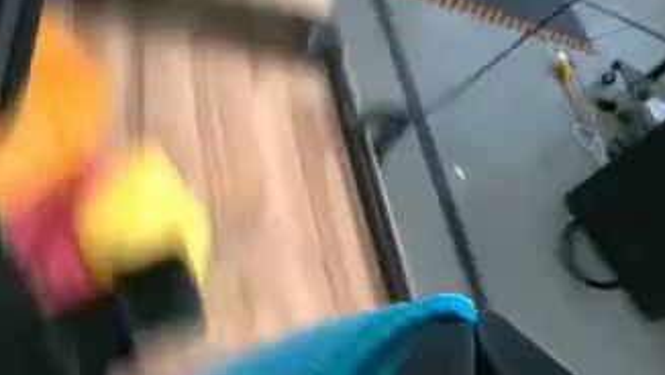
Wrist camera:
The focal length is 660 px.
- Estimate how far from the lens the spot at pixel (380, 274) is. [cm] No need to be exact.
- 71 cm.
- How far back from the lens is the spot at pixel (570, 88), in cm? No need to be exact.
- 302 cm.
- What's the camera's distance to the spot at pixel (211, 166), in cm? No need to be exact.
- 68 cm.
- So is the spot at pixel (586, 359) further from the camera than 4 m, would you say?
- No.
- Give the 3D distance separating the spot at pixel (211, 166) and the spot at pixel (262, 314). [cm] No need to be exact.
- 16 cm.
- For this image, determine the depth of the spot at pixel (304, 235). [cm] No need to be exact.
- 69 cm.
